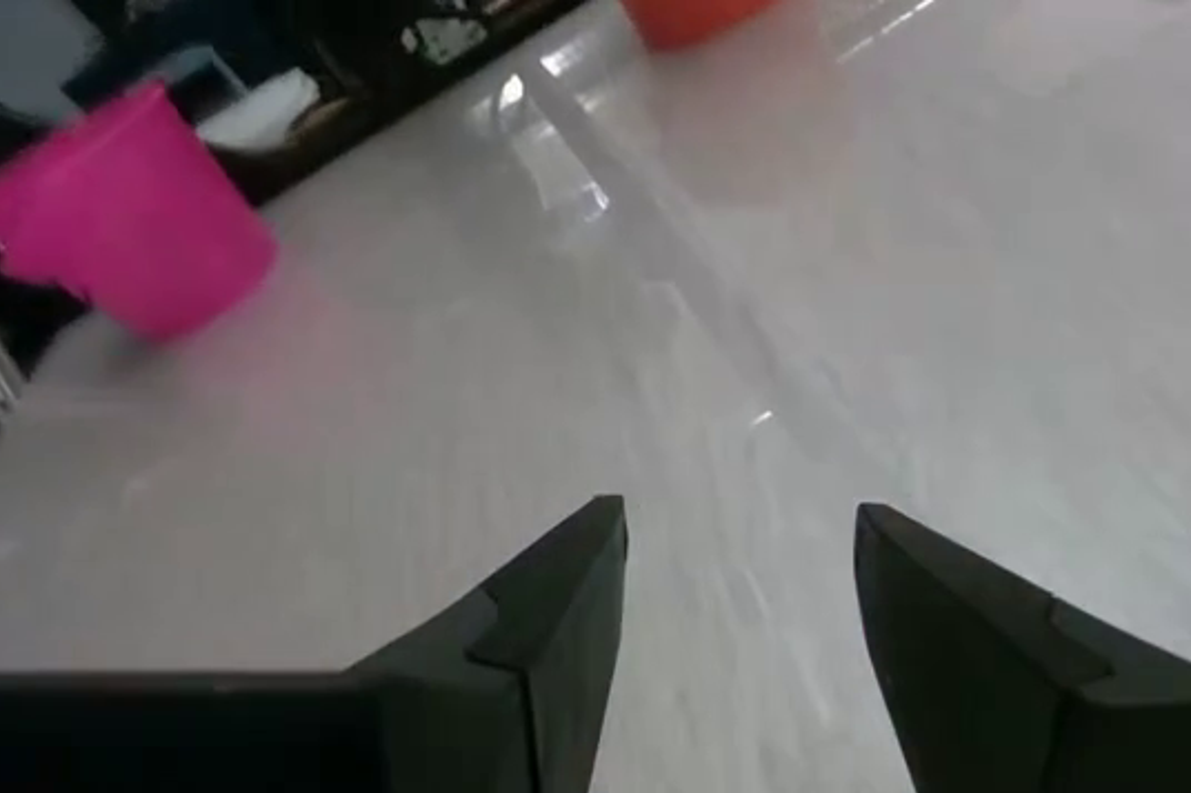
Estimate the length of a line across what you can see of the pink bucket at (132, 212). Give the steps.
Physical size ~ 17.1 cm
Edge pixels: (48, 136), (190, 332)
Size in the image = sqrt((190 - 48)**2 + (332 - 136)**2) = 242 px
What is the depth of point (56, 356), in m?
0.577
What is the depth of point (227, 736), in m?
0.035
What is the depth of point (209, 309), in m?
0.479
